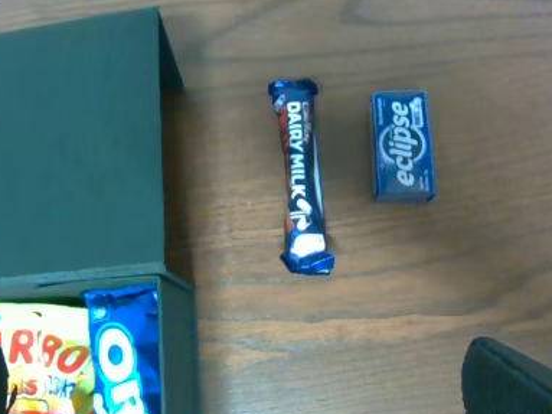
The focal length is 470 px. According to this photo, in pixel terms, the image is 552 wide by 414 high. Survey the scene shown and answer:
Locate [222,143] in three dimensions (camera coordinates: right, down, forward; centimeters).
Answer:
(-4.2, -4.9, 36.3)

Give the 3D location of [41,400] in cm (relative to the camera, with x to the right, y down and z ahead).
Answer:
(-14.9, 12.3, 28.2)

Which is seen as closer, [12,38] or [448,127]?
[12,38]

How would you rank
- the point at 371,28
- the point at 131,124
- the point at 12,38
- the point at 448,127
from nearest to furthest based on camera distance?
the point at 131,124 → the point at 12,38 → the point at 448,127 → the point at 371,28

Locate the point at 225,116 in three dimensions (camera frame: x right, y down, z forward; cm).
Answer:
(-4.1, -7.2, 36.9)

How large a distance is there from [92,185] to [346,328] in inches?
7.46

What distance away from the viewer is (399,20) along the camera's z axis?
385mm

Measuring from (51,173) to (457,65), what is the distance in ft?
1.002

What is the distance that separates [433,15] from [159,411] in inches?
13.89

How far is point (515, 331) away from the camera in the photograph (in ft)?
1.039

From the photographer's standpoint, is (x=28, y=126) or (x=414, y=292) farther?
(x=414, y=292)

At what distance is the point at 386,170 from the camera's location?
0.327m

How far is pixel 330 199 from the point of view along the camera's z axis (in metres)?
0.346

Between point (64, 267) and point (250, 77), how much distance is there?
0.689ft

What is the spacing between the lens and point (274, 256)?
33.7 centimetres

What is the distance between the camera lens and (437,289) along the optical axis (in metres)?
0.326

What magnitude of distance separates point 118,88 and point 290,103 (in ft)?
0.397

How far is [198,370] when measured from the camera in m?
0.316

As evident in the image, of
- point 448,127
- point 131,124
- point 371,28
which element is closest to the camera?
point 131,124

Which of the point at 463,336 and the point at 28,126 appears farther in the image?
the point at 463,336

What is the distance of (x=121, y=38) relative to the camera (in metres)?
0.302

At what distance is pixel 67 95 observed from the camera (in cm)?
29.1

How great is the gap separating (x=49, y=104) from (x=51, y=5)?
182 millimetres
